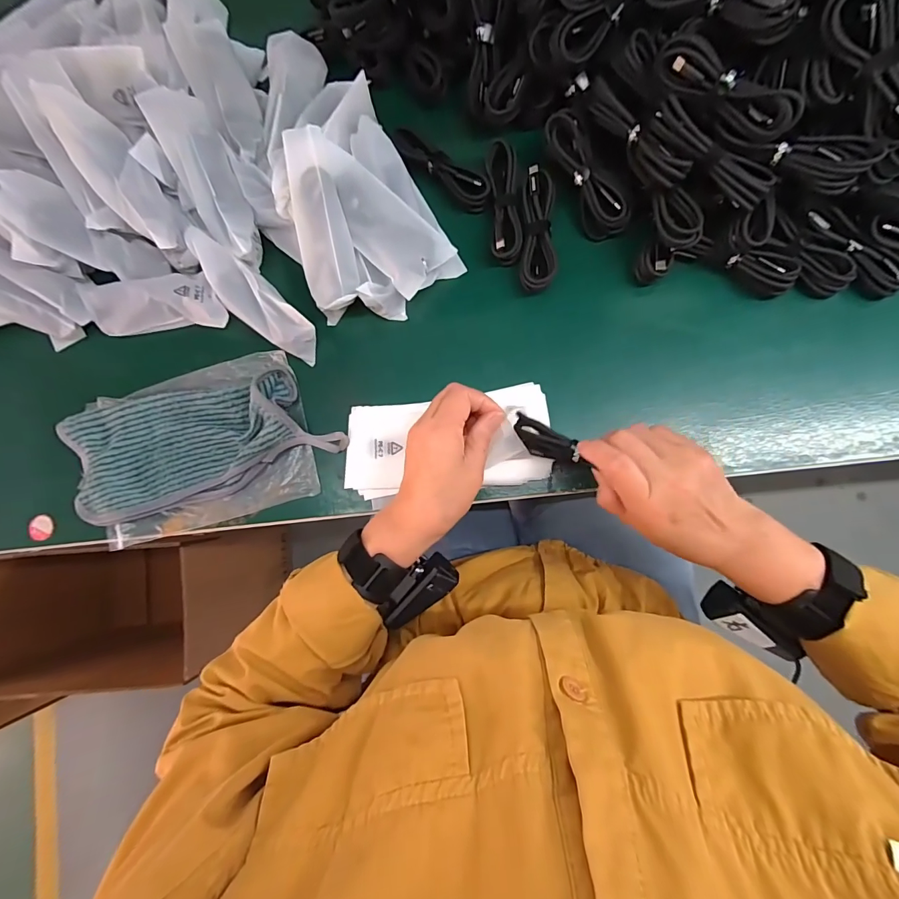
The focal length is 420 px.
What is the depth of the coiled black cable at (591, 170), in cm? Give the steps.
Endpoints: (560, 110), (617, 235)
Physical size: about 12.4 cm
Apparent size = sqrt((617 - 560)^2 + (235 - 110)^2) = 137 px
Distance from the camera = focal length * physical size / apparent size = 420 * 12.4 / 137 = 38.0 cm
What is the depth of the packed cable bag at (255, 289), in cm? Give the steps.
Endpoints: (184, 233), (315, 362)
Physical size: about 17.2 cm
Apparent size = sqrt((315 - 184)^2 + (362 - 233)^2) = 184 px
Distance from the camera = focal length * physical size / apparent size = 420 * 17.2 / 184 = 39.3 cm
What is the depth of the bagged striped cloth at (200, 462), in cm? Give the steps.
Endpoints: (75, 512), (346, 435)
Physical size: about 26.3 cm
Apparent size = sqrt((346 - 75)^2 + (512 - 435)^2) = 282 px
Distance from the camera = focal length * physical size / apparent size = 420 * 26.3 / 282 = 39.2 cm
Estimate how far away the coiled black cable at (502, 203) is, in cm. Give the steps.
Endpoints: (500, 139), (507, 266)
Physical size: about 11.9 cm
Apparent size = sqrt((507 - 500)^2 + (266 - 139)^2) = 127 px
Distance from the camera = focal length * physical size / apparent size = 420 * 11.9 / 127 = 39.4 cm
